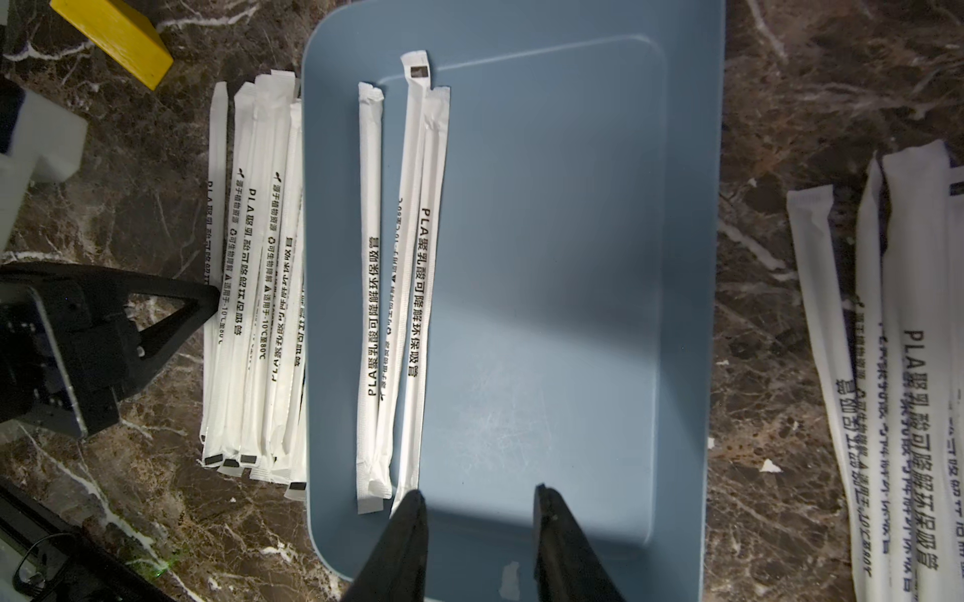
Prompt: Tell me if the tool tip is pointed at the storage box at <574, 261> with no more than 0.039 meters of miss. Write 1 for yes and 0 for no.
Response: 0

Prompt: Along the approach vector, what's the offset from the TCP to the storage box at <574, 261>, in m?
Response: 0.104

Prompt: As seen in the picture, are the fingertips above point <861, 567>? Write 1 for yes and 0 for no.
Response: 1

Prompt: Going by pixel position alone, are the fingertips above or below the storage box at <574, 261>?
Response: below

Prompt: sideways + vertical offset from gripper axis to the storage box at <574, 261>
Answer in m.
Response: 0.049 right; 0.030 up

